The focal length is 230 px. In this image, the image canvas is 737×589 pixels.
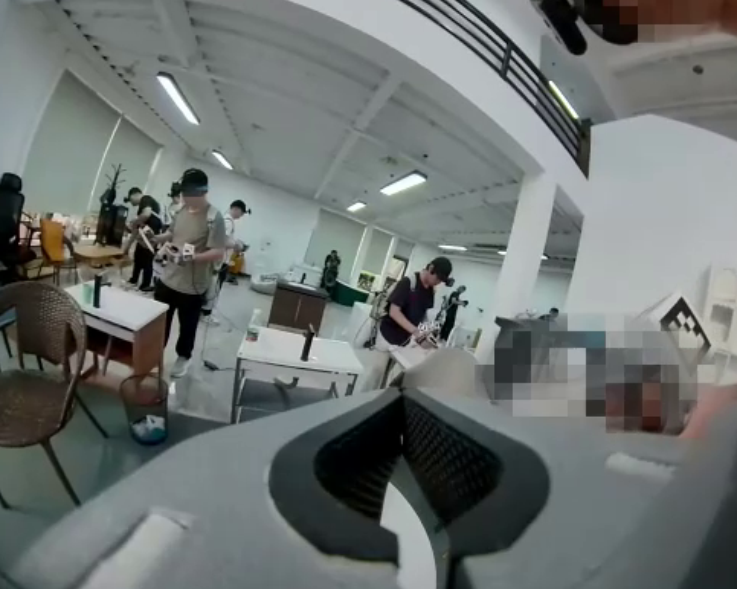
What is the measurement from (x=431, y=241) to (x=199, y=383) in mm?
4596

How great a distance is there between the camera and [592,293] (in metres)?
1.688

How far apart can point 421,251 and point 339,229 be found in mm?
1857

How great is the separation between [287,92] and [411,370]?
9.508 feet

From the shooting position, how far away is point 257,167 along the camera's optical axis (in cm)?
476.9

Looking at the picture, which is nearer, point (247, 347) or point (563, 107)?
point (247, 347)

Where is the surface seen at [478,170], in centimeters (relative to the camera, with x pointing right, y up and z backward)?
(132.5, 153.5, -238.4)

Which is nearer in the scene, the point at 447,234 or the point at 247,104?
the point at 247,104

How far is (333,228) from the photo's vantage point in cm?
486.2

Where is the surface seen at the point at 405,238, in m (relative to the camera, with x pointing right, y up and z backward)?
(0.773, 1.200, -4.795)

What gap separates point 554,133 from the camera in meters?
1.666

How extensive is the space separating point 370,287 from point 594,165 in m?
4.392

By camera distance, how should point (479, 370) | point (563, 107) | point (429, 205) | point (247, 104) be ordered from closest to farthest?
point (479, 370) → point (563, 107) → point (247, 104) → point (429, 205)

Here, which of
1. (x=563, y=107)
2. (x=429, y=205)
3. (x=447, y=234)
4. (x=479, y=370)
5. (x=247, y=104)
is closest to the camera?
(x=479, y=370)

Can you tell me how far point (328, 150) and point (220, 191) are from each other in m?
3.198

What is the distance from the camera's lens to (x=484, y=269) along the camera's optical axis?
4948 mm

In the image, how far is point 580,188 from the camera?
1.725m

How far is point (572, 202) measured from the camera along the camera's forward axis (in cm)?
170.8

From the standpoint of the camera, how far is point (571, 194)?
166.9cm

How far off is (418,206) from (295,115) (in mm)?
2754

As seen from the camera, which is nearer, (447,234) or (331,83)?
(331,83)

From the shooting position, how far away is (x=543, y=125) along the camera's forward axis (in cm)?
139.1

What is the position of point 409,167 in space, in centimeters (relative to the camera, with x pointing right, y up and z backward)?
(55.1, 181.2, -293.9)
